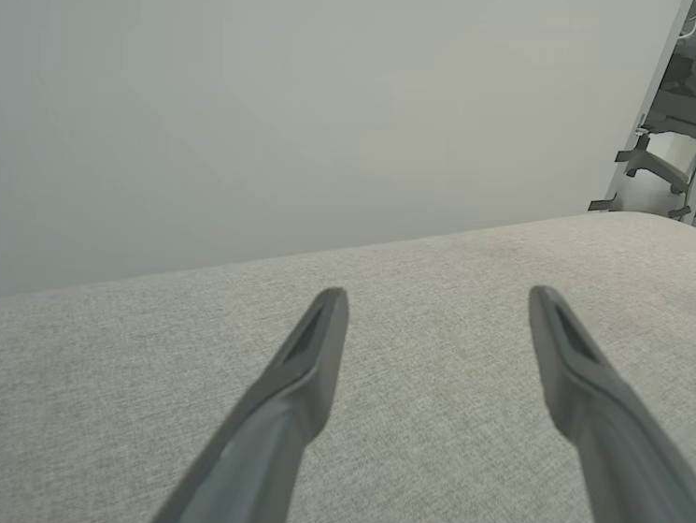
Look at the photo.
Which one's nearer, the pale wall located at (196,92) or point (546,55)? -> The pale wall located at (196,92)
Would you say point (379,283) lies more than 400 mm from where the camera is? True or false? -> False
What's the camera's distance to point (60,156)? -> Around 406 mm
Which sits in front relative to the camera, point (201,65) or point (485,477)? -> Point (485,477)
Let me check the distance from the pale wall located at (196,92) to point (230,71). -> Around 34 mm
